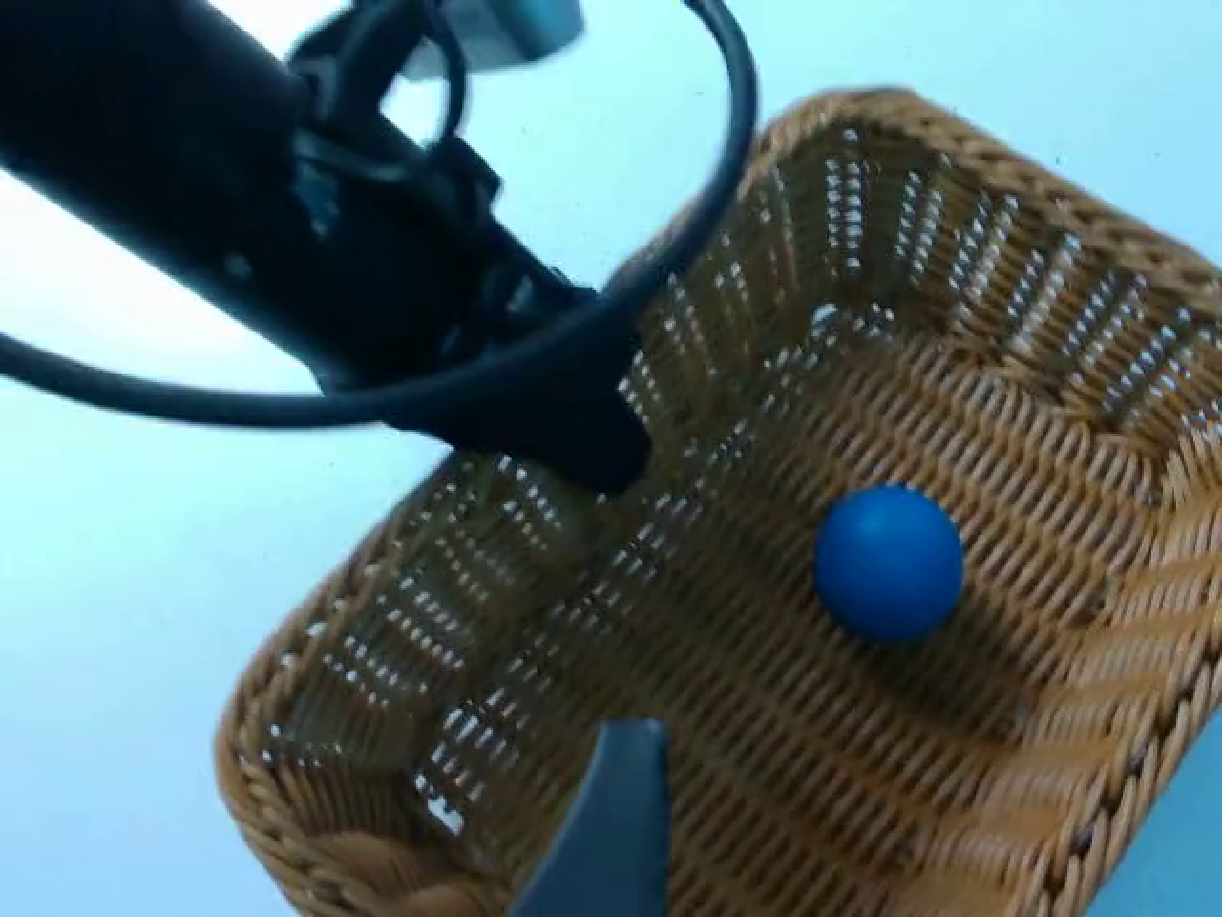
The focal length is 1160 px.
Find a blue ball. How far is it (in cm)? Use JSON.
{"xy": [888, 549], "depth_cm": 33.3}
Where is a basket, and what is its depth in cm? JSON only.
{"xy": [919, 314], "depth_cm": 40.1}
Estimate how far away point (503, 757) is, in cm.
35.6
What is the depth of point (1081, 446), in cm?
38.4
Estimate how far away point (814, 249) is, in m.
0.39
